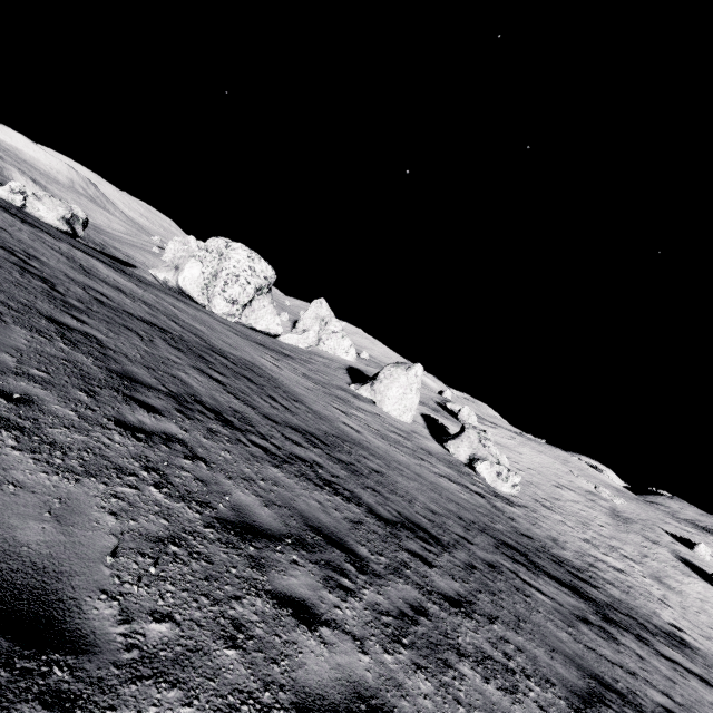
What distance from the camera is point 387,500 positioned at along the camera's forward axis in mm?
9391

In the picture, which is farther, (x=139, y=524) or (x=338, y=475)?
(x=338, y=475)

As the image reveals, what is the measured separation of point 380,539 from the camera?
6695 millimetres

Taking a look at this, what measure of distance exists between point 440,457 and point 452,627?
18202mm

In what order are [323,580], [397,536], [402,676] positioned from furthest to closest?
[397,536] → [323,580] → [402,676]

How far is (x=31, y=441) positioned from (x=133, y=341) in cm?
634

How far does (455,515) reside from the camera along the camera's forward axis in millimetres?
12445

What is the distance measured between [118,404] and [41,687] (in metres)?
4.13

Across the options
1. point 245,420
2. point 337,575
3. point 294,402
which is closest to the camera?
point 337,575

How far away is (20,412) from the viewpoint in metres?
3.85

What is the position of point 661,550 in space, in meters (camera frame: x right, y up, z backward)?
(25.19, -16.07, -29.47)

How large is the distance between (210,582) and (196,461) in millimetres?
2250

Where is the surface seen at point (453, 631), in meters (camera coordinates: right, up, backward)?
(1.41, -3.97, -5.15)

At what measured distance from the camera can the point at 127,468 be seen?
13.4 feet

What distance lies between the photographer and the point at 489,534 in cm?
1279

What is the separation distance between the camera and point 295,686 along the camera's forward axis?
2.79 m

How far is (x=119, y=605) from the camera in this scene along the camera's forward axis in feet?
8.36

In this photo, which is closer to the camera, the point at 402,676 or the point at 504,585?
the point at 402,676

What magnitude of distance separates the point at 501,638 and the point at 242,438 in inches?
226

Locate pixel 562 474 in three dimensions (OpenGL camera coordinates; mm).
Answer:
(23026, -13167, -39938)

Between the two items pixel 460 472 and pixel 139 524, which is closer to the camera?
pixel 139 524

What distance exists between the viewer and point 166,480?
4312mm

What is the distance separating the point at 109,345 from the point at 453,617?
27.8 feet
